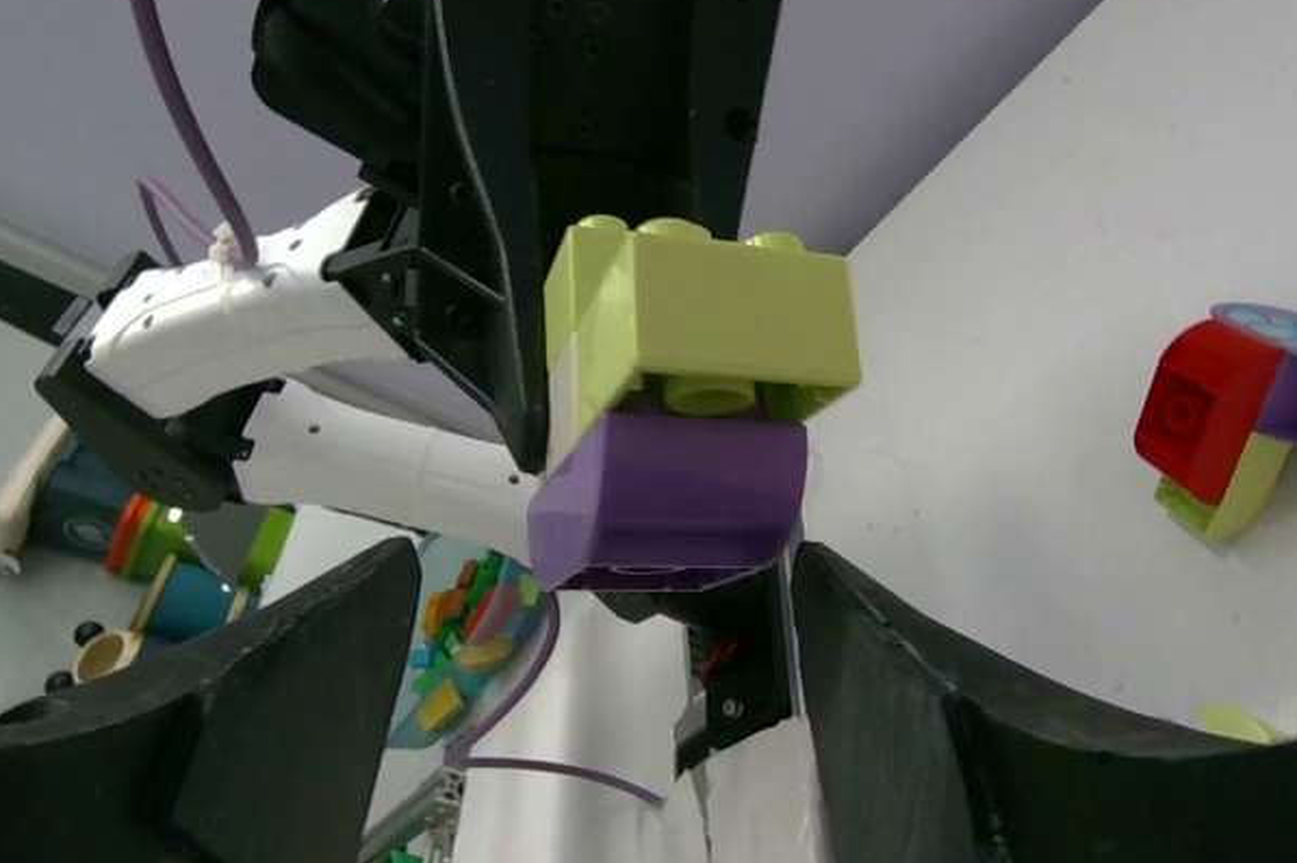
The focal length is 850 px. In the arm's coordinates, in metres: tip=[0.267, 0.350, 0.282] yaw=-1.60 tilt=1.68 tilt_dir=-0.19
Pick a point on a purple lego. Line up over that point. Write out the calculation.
Purple lego: at (662, 501)
Where the gripper would land: (602, 554)
Error right in the picture ≈ 0.026 m
Error up in the picture ≈ -0.015 m, ignoring height (the point only appears above the landing spot because of the viewpoint)
Picture right, in the arm's axes = (cos(yaw), sin(yaw)) = (cos(-1.60), sin(-1.60)) = (-0.029, -1.000)
Picture up, in the arm's axes = (-sin(yaw), cos(yaw)) = (1.000, -0.029)
Move = error right × picture right + error up × picture up = 0.026 × (-0.029, -1.000) + (-0.015) × (1.000, -0.029) = (-0.016, -0.026) m
Target = tip + move = (0.267, 0.350) + (-0.016, -0.026) = (0.251, 0.324) m
Distance to move = √((-0.016)² + (-0.026)²) = 0.031 m
Lined up already (within 0.02 m)? 0.031 ≥ 0.02, so no
